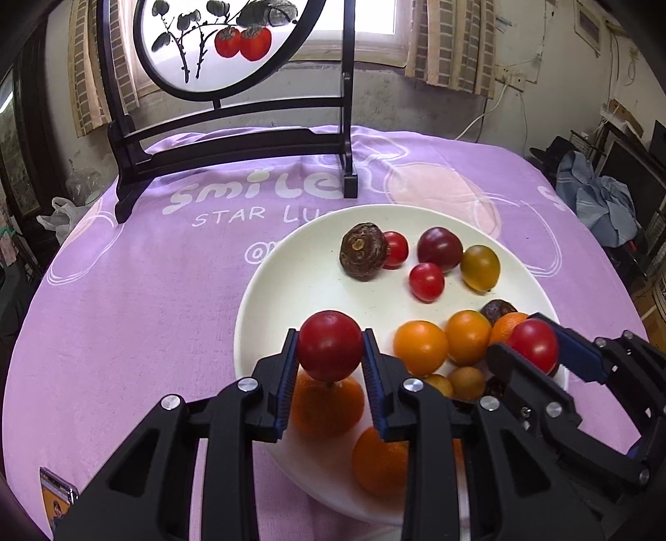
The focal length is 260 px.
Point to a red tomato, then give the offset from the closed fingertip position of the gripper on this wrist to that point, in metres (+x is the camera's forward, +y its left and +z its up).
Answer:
[330, 346], offset (-0.028, -0.001, 0.005)

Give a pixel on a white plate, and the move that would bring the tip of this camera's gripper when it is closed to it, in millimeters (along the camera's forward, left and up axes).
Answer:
(291, 266), offset (62, 28, 40)

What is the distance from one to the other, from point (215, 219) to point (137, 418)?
214 mm

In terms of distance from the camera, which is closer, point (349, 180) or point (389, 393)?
point (389, 393)

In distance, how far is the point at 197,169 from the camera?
1.115 feet

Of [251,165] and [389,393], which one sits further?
[251,165]

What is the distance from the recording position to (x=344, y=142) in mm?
289

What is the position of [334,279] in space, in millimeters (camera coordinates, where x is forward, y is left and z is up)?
(206, -5, -4)

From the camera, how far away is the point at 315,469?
103 mm

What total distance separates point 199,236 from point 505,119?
1208 millimetres

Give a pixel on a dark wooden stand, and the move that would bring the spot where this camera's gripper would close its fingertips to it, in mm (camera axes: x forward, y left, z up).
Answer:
(233, 142), offset (175, 133, 218)

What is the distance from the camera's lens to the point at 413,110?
2.619 feet

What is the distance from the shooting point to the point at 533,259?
0.749ft

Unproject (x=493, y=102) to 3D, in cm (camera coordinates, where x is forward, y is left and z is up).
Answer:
(70.8, -67.1, 70.1)

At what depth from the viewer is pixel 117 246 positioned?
0.239m

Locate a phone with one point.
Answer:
(56,495)

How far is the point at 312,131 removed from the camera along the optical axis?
0.306 meters

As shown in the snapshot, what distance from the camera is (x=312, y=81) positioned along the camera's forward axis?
71.4 cm

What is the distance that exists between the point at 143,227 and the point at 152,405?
0.228 meters

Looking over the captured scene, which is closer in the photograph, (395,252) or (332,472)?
(332,472)

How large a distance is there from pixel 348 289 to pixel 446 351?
3.59 inches
